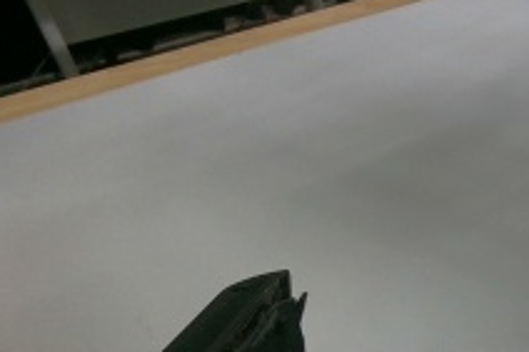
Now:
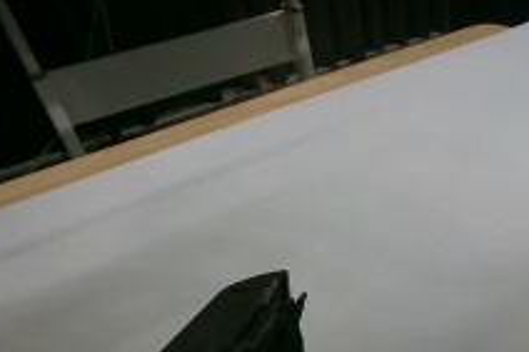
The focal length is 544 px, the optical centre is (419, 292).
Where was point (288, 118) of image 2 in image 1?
[299, 49]
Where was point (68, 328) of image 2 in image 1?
[70, 256]
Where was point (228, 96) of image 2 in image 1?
[230, 24]
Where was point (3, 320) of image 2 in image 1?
[3, 244]
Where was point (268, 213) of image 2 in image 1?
[277, 149]
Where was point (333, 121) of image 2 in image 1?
[346, 55]
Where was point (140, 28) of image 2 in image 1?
out of view
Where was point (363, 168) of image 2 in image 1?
[377, 107]
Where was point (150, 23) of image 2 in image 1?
out of view
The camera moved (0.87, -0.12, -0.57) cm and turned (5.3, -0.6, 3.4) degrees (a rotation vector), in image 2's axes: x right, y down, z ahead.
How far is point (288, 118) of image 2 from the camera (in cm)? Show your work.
Match in image 1: (299, 49)
Lens distortion: small
Corrected for the turn = (299, 49) rotated by (-5.3, 0.6, -3.4) degrees = (297, 115)
Parallax in x = 297 - 288 = 9 px, too small to triangulate
Estimated depth ~ 45.7 cm
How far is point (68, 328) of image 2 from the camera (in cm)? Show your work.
Match in image 1: (70, 256)
Lens distortion: small
Corrected for the turn = (70, 256) rotated by (-5.3, 0.6, -3.4) degrees = (78, 327)
Parallax in x = 78 - 68 = 10 px
Pixels from centre = 78 - 419 = -341 px
Depth = (focal length * move right - pixels from centre * move ahead) / parallax = (544 * 0.87 - (-341) * (-0.57)) / 10 = (473.28 - 194.37) / 10 = 278.91 / 10 = 27.9 cm
